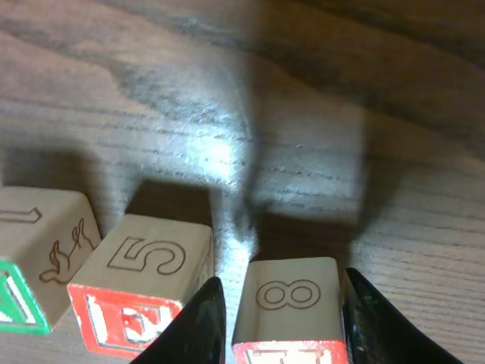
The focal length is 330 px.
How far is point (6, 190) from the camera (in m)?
0.102
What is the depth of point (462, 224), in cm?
9.7
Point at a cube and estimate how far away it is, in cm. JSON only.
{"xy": [27, 239], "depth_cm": 8.4}
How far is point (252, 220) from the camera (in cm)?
10.3
